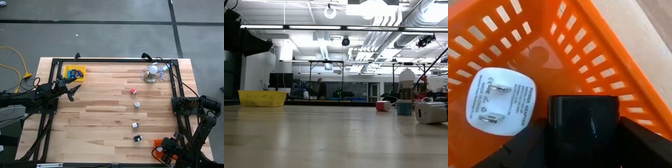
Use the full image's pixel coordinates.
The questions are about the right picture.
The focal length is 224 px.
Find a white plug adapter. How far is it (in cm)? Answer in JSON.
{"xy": [501, 103], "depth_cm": 10.2}
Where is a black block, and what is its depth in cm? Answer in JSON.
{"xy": [584, 134], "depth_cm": 9.4}
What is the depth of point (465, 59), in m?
0.109
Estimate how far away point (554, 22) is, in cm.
11.5
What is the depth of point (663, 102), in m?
0.088
